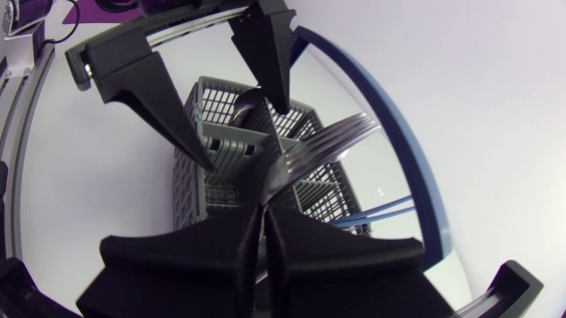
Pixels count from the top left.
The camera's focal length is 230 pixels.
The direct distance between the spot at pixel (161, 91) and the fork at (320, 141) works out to 7.4 cm.
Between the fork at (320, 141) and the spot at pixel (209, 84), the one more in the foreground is the fork at (320, 141).
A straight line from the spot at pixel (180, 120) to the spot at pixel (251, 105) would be 15.2 cm long.
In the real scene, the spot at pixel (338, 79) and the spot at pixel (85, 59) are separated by 86.1 cm, point to point.
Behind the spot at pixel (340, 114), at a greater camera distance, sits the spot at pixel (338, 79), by 20.4 cm.
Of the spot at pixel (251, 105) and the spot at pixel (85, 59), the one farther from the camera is the spot at pixel (251, 105).
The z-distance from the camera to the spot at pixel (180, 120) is 10.3 cm.
